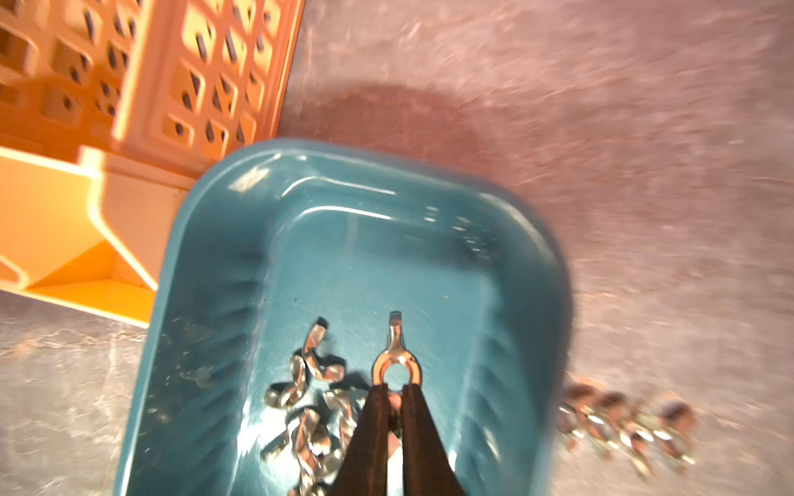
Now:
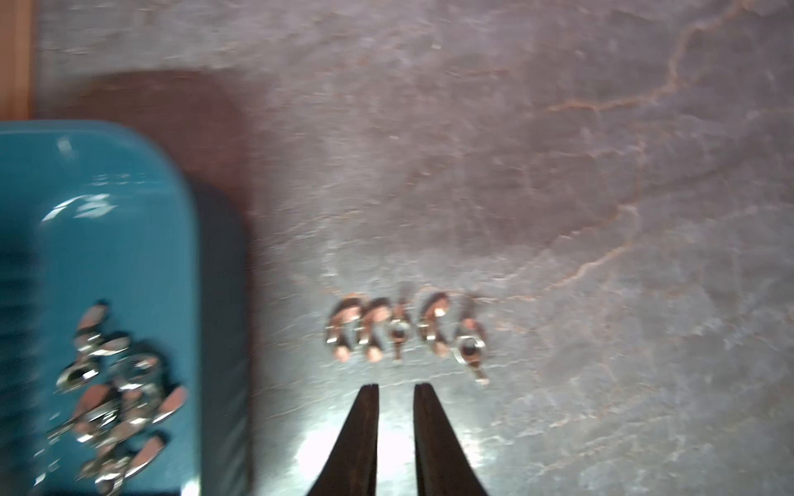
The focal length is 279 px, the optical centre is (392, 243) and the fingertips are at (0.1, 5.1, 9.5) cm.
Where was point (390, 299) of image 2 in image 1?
[628, 396]
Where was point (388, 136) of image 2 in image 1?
[661, 224]
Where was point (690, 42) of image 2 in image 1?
out of view
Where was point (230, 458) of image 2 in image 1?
out of view
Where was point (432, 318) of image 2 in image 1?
[677, 432]
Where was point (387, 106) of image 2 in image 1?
[667, 191]
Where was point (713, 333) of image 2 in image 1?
out of view
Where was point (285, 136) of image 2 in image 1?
[549, 196]
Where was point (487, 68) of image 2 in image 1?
[788, 179]
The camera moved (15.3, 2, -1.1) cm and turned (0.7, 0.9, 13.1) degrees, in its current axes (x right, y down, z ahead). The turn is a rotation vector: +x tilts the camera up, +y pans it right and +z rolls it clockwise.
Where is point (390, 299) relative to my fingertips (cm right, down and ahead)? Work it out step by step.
In image 1: (628, 396)
Lens distortion: small
Without the rotation = (628, 396) rotated by (-0.7, -0.9, -13.1) degrees = (650, 342)
Disparity in x = 650 − 390 = 260 px
Pixels from centre = 650 − 392 = 258 px
Depth = (focal length × move right − pixels from centre × move ahead) / disparity = (279 × 15.3 − 258 × (-1.1)) / 260 = (4268.7 − (-283.8)) / 260 = 4552.5 / 260 = 17.5 cm
Right of the camera ≈ -0.1 cm
Down from the camera ≈ 3.2 cm
Offset = (right, down, depth) − fingertips = (-0.1, 3.2, 17.5) − (0.1, 5.1, 9.5) = (-0.2, -1.9, 8.0) cm
Between the fingers? no
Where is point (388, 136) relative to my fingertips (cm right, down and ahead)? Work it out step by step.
In image 1: (661, 224)
Lens distortion: small
Without the rotation = (661, 224) rotated by (-0.7, -0.9, -13.1) degrees = (641, 169)
Disparity in x = 641 − 388 = 253 px
Pixels from centre = 641 − 392 = 249 px
Depth = (focal length × move right − pixels from centre × move ahead) / disparity = (279 × 15.3 − 249 × (-1.1)) / 253 = (4268.7 − (-273.9)) / 253 = 4542.6 / 253 = 18.0 cm
Right of the camera ≈ -0.2 cm
Down from the camera ≈ -6.4 cm
Offset = (right, down, depth) − fingertips = (-0.2, -6.4, 18.0) − (0.1, 5.1, 9.5) = (-0.3, -11.5, 8.5) cm
Between the fingers? no
